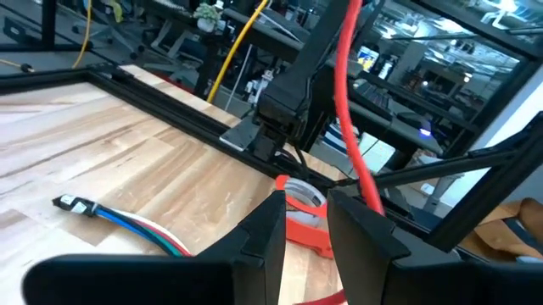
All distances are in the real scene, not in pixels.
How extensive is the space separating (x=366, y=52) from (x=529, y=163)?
10.004 ft

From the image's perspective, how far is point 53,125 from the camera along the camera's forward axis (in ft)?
1.260

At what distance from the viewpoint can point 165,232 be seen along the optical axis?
0.308 m

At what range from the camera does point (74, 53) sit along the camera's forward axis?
2.569 metres

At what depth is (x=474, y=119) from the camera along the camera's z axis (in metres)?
2.937

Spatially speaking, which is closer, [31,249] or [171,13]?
[31,249]

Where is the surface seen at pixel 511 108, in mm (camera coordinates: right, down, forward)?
(2295, -449, 2634)

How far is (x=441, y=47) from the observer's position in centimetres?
304.5

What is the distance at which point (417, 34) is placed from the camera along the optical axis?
3.103m

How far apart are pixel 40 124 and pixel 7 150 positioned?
6.9 cm

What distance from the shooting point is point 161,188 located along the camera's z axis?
0.372 m

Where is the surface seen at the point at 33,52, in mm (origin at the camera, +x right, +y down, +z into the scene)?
(-1976, -841, 2237)

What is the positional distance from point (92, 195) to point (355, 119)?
71.0 cm

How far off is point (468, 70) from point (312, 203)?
3495 mm

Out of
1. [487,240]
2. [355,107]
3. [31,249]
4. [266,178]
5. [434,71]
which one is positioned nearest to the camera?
[31,249]

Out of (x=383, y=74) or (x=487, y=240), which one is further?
(x=383, y=74)

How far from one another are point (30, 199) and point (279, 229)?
32.2 cm

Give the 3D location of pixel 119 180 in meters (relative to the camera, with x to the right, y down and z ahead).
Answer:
(-0.199, 0.033, 0.351)

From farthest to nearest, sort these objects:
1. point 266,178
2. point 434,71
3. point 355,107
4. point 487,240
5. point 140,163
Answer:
point 434,71 → point 487,240 → point 355,107 → point 266,178 → point 140,163

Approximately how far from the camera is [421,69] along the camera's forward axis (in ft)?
10.468

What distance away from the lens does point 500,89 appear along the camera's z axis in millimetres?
2724

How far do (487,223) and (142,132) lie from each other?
132.3cm

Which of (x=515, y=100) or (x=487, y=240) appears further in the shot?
(x=515, y=100)
